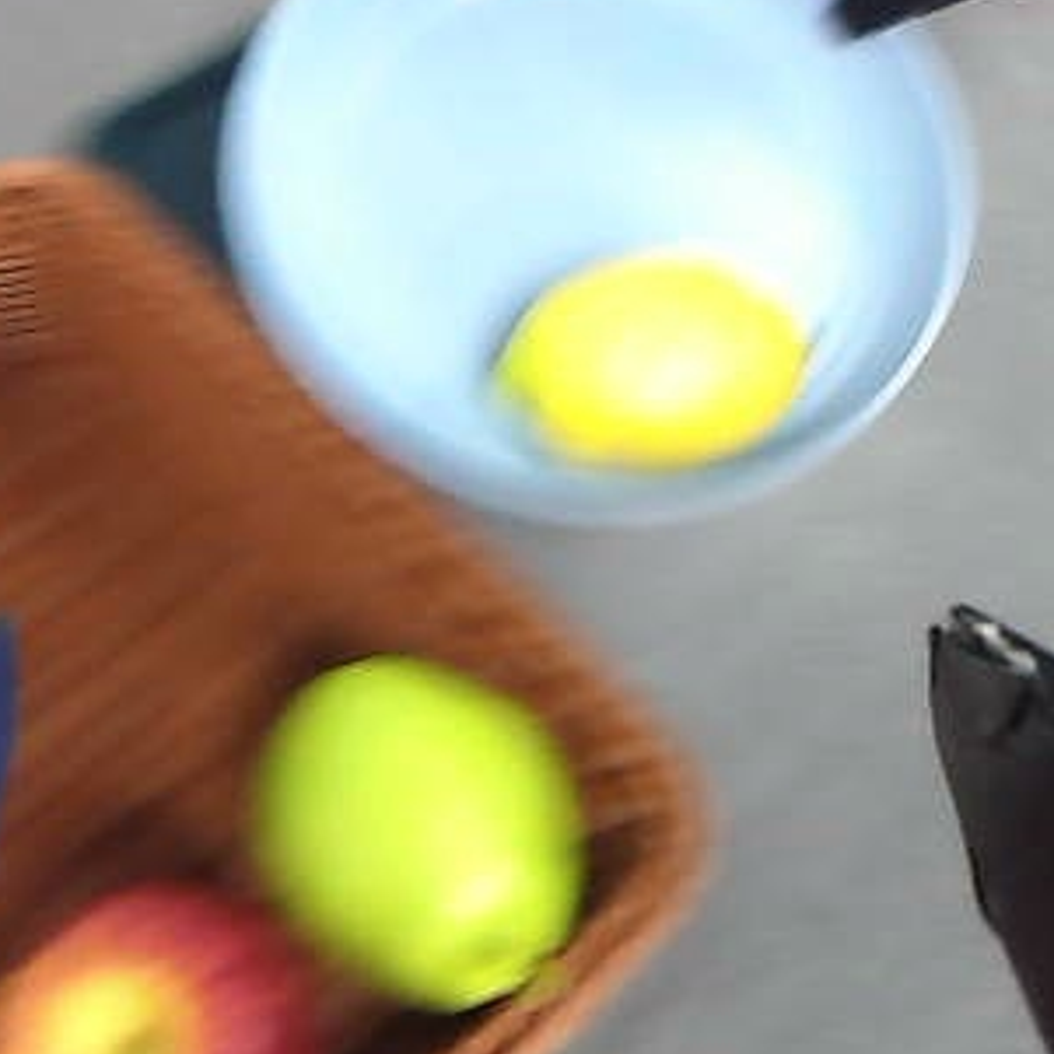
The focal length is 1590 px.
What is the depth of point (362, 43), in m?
0.487
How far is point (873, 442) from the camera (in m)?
0.513
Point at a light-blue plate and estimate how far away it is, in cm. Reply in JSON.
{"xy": [562, 64], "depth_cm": 49.8}
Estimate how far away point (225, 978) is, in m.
0.354
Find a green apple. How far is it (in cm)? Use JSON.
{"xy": [421, 842], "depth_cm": 36.2}
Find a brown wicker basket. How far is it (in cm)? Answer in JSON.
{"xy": [8, 411], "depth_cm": 50.6}
